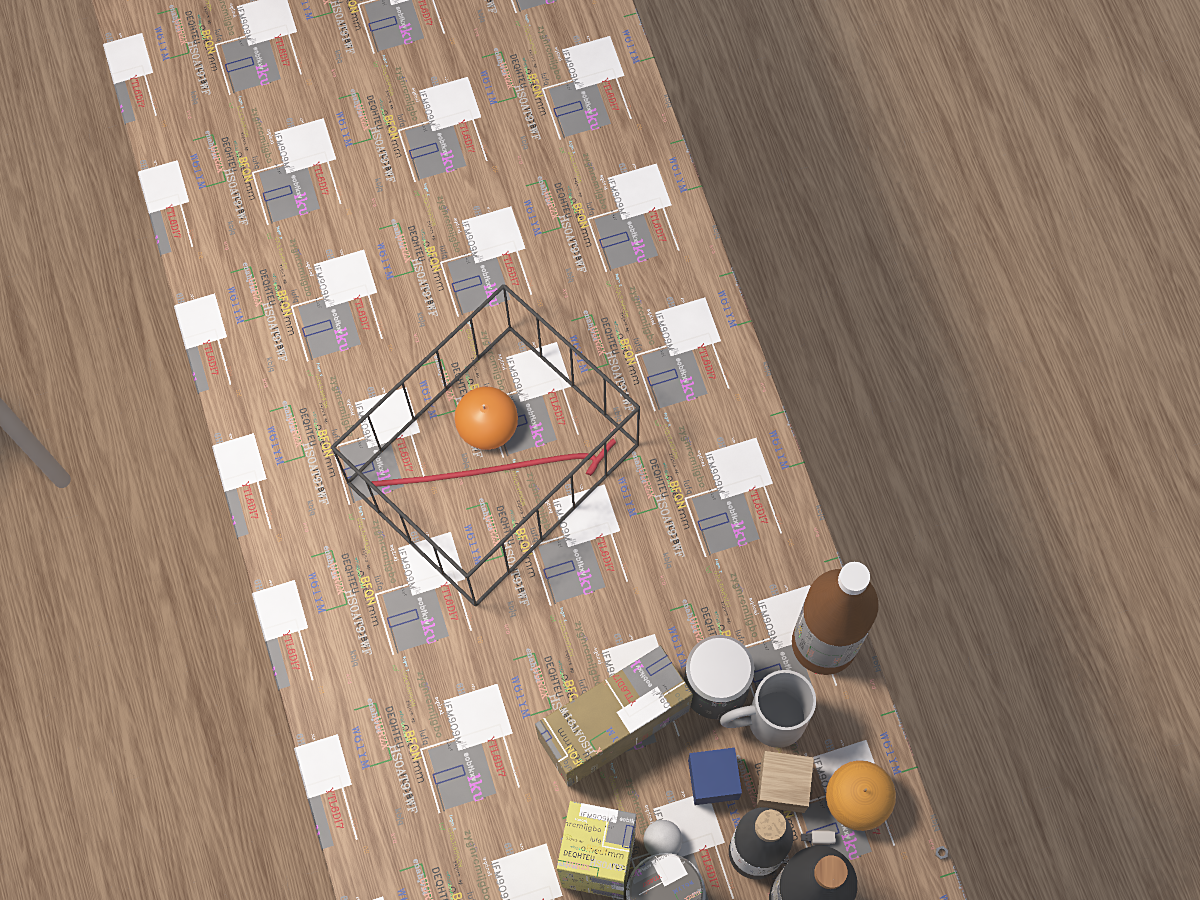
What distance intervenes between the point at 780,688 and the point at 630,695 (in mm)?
185

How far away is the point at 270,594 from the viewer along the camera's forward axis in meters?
2.26

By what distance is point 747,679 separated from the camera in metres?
2.11

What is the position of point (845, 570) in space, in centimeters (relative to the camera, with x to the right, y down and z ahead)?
(24.5, 12.0, 195.4)

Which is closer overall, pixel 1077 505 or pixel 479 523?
pixel 479 523

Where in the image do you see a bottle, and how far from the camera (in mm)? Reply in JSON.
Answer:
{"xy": [816, 876], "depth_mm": 1864}

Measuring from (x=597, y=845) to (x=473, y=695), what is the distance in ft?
1.00

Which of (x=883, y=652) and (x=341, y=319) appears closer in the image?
(x=341, y=319)

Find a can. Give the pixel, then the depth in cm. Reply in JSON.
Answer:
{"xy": [718, 675], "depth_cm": 211.6}

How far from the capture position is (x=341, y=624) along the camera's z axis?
2250 mm

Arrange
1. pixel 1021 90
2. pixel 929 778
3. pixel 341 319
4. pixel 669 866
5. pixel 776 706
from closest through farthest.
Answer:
pixel 669 866, pixel 776 706, pixel 341 319, pixel 929 778, pixel 1021 90

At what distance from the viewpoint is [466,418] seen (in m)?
2.26

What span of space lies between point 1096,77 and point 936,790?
1286 millimetres

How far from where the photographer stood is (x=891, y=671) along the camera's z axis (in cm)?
309.4

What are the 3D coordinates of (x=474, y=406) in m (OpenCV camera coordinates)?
(-0.145, -0.050, 2.260)

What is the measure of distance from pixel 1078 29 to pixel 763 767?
5.990ft

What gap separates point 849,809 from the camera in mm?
2117

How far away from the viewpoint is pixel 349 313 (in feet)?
7.78

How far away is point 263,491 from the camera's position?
2301 mm
